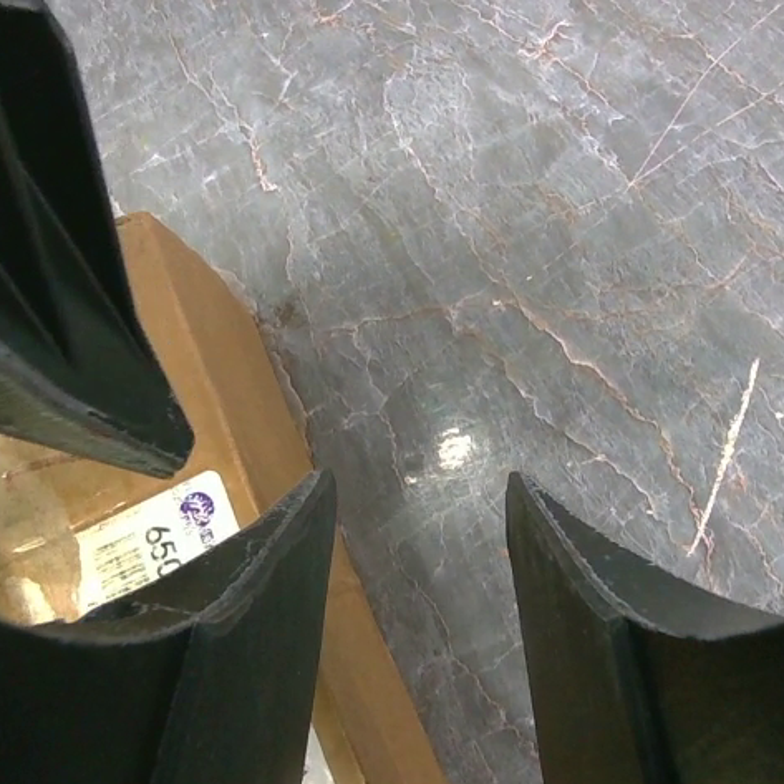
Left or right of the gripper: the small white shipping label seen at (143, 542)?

Left

